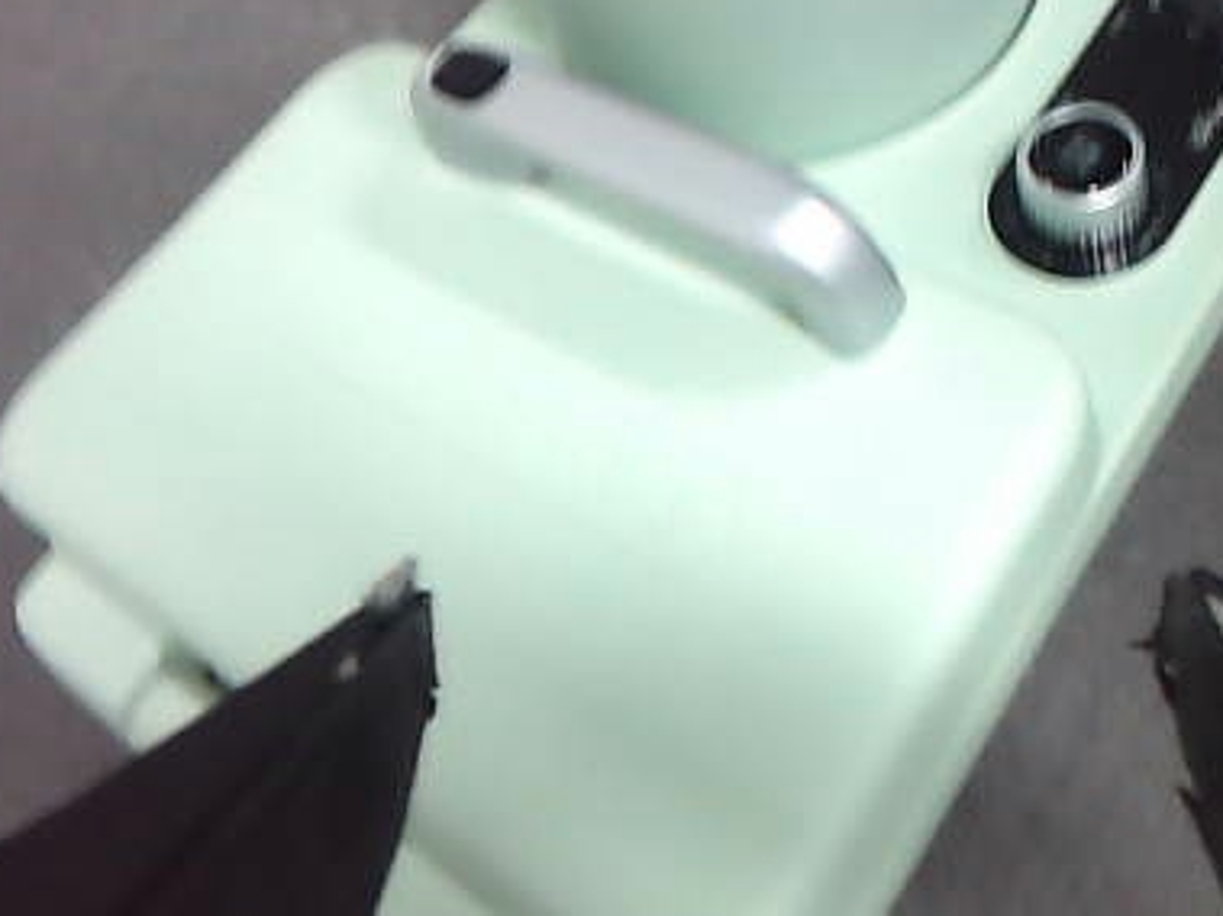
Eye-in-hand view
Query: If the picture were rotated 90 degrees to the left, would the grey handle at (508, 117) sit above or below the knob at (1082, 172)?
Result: below
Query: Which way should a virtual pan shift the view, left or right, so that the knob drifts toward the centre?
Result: right
